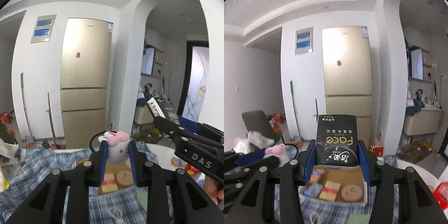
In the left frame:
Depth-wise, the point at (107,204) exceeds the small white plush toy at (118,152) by 13.9 centimeters.
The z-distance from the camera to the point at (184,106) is 169.6 centimeters.
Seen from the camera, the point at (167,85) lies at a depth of 200.5 centimeters.
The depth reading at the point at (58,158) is 43.0 centimeters.
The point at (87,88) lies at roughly 110.5 centimeters from the camera.
